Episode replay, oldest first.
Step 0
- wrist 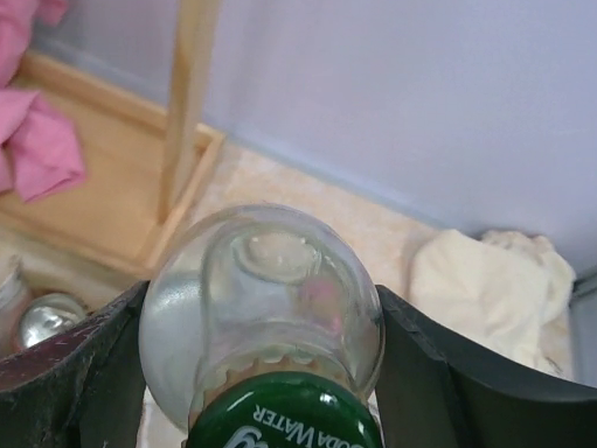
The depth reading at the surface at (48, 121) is 54 centimeters.
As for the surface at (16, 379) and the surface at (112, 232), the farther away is the surface at (112, 232).
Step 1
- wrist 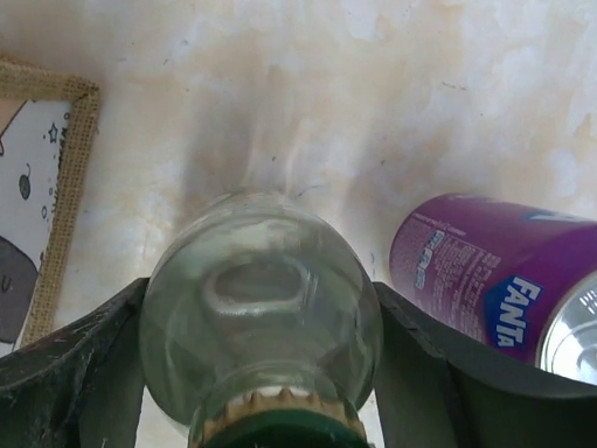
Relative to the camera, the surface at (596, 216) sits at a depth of 24 centimeters.
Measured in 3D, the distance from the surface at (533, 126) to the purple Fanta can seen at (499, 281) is 13 centimeters.
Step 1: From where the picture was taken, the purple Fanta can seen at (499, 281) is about 14 centimeters away.
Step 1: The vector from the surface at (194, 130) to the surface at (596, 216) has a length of 21 centimeters.
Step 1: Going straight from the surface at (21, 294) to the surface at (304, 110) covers 15 centimeters.
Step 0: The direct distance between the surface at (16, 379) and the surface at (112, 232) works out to 50 centimeters.
